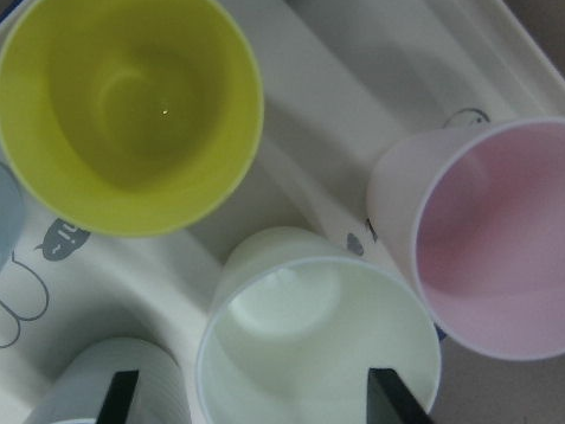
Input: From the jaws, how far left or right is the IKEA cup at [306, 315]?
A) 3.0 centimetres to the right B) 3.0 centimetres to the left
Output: A)
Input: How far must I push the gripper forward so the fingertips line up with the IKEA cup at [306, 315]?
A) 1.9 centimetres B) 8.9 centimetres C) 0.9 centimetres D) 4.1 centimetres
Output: B)
